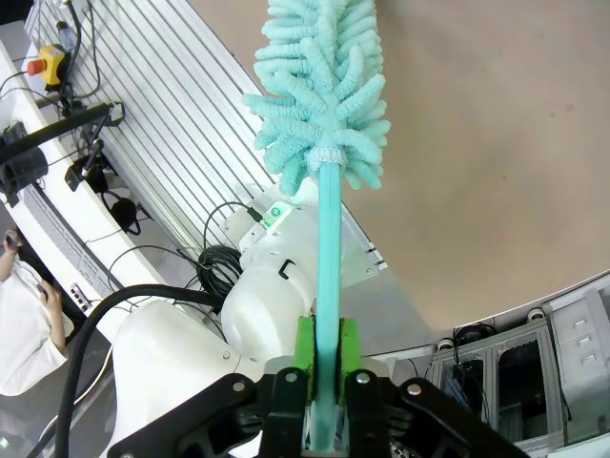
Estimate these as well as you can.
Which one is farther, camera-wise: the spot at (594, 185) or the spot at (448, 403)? The spot at (594, 185)
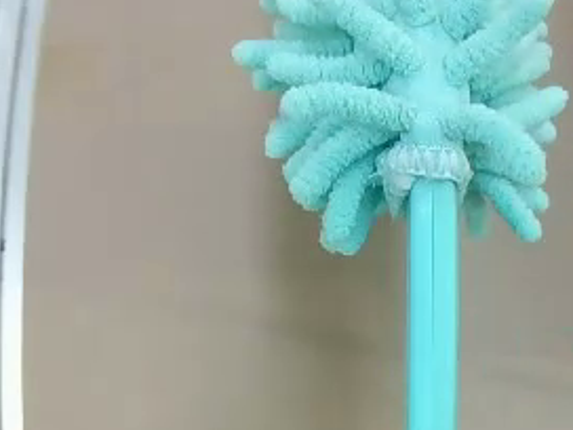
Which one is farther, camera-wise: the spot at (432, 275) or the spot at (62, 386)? The spot at (62, 386)
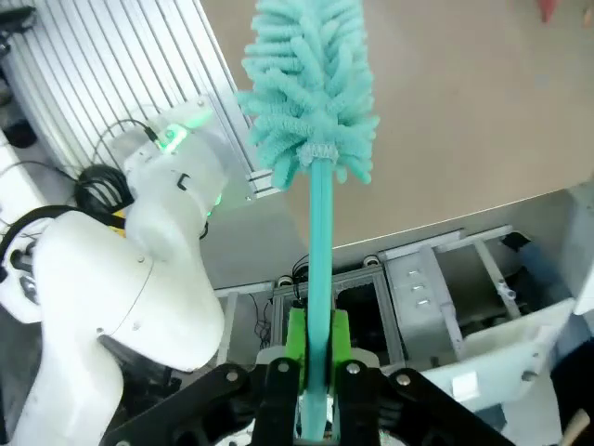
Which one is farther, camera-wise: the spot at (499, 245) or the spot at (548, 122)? The spot at (499, 245)
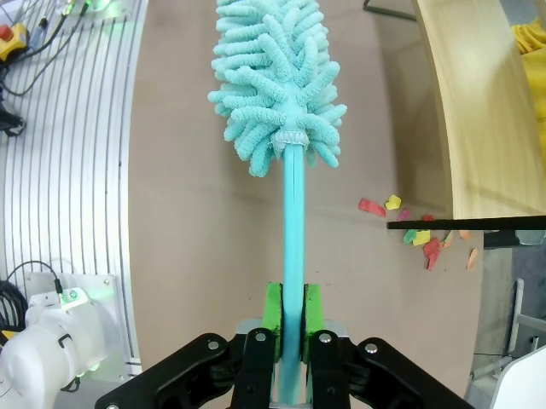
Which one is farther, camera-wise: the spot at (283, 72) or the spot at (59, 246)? The spot at (59, 246)
